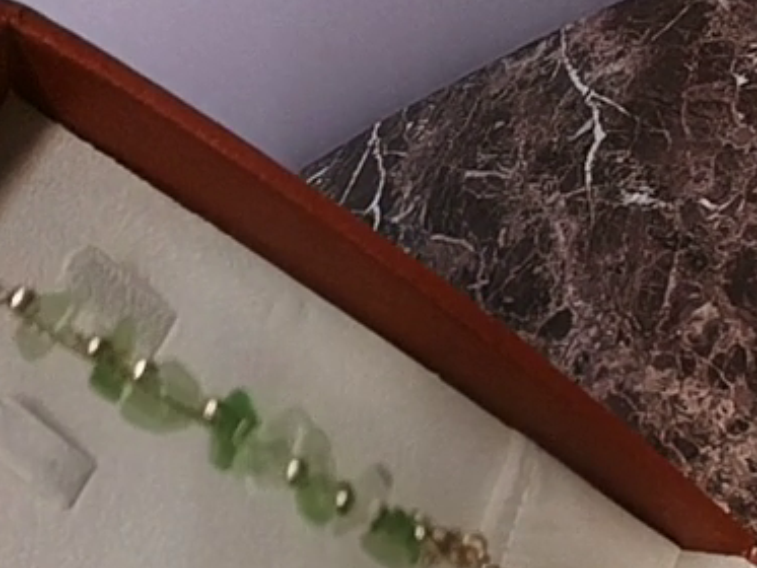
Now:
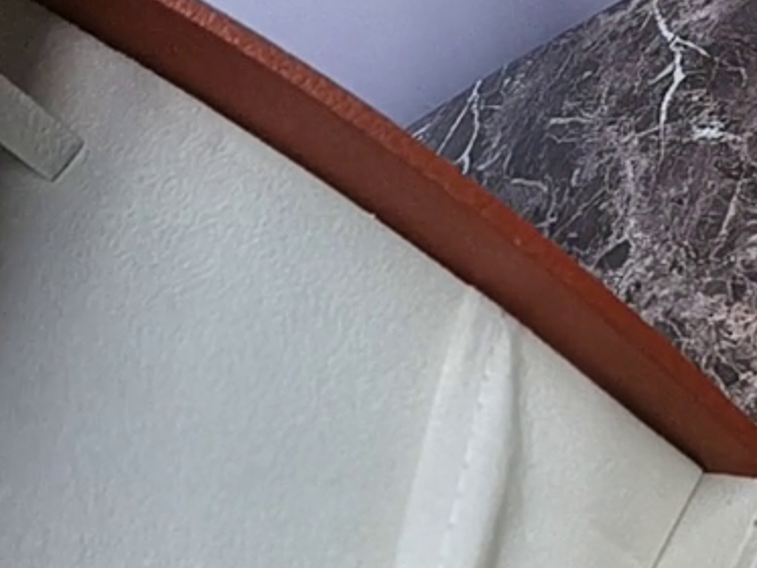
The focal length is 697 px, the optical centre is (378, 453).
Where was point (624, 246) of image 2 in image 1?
[565, 314]
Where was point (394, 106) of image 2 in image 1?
[283, 141]
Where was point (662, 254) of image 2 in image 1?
[606, 325]
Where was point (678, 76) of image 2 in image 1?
[599, 134]
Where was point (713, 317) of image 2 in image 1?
[666, 391]
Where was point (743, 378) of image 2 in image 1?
[703, 452]
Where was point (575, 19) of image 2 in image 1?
[477, 60]
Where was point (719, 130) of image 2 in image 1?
[649, 196]
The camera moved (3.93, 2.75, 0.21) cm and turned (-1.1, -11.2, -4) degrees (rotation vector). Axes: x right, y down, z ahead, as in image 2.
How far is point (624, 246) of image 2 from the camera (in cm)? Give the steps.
In image 1: (565, 314)
Lens distortion: too large to triangulate
Estimated depth ≈ 26.7 cm
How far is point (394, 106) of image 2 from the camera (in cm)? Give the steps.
In image 1: (283, 141)
Lens distortion: too large to triangulate
Estimated depth ≈ 65.6 cm
